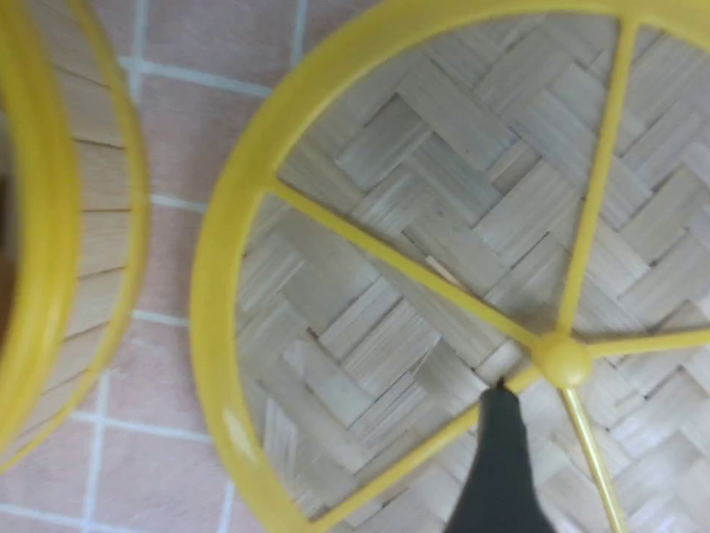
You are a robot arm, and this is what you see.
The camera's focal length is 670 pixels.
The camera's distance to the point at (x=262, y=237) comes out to 20.5 cm.
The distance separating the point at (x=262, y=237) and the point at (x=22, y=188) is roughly 6.9 cm.
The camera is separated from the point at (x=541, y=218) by 19.6 cm.
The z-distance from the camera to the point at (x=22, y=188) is 15.7 cm.
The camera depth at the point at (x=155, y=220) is 22.7 cm.
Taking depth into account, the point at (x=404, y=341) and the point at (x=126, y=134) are 10.9 cm apart.
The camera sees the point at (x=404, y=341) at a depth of 20.8 cm.
